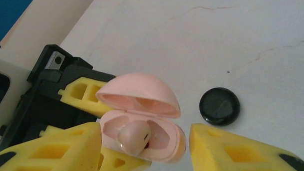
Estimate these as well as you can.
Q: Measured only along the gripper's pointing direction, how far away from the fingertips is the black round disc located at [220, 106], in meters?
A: about 0.124 m
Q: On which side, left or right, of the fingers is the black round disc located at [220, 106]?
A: right
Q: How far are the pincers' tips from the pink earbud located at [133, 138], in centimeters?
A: about 0.8 cm
